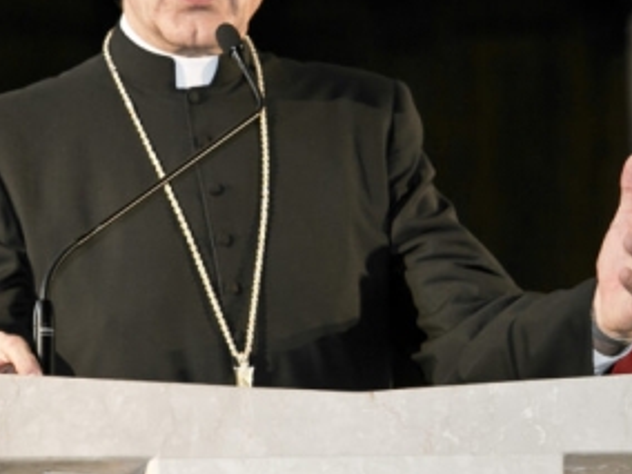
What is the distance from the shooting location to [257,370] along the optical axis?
5.93m

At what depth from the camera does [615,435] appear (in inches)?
184

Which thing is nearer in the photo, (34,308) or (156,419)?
(156,419)

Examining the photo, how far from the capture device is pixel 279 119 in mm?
6359

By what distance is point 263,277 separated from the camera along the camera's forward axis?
6.03 m

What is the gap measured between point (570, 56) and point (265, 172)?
9.08m

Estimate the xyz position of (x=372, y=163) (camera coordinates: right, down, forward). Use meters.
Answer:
(0.07, -0.10, 6.36)

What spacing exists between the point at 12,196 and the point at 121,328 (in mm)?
325

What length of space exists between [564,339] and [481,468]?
77cm

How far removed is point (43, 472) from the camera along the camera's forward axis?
14.5 feet

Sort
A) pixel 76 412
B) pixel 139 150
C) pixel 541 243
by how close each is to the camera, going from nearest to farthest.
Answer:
pixel 76 412 → pixel 139 150 → pixel 541 243

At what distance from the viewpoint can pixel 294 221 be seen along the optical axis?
6.18 metres

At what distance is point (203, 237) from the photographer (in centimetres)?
611

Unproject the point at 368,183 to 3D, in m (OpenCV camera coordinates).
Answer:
(0.07, -0.07, 6.33)

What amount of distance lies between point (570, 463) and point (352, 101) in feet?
5.91

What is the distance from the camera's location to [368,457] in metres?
4.52

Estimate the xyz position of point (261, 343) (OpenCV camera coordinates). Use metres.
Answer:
(-0.07, 0.13, 5.92)

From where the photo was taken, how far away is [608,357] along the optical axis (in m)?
5.39

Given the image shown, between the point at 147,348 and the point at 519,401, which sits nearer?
the point at 519,401

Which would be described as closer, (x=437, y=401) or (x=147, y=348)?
(x=437, y=401)

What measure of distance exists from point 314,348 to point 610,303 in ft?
2.70

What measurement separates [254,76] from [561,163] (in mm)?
8686

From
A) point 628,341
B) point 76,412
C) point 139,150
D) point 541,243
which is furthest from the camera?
point 541,243
